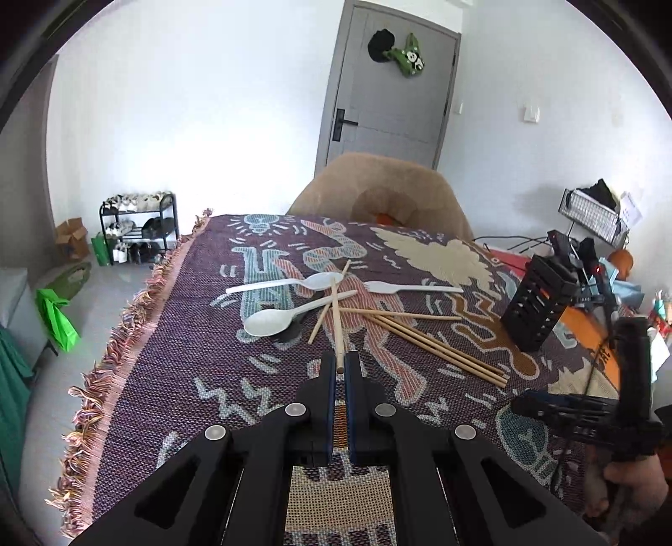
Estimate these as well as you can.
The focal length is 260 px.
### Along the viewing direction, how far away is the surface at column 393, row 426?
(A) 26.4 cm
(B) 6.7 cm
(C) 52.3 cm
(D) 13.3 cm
B

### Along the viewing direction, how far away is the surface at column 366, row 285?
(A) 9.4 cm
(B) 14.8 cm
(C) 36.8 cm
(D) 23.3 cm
C

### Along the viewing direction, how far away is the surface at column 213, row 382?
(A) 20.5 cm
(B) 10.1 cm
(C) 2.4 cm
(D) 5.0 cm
A

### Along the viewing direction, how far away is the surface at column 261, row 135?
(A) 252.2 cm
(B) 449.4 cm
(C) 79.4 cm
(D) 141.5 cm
D

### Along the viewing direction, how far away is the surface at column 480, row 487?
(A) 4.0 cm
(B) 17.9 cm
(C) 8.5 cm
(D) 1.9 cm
A

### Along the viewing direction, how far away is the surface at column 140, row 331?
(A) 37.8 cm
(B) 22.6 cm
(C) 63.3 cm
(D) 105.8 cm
B

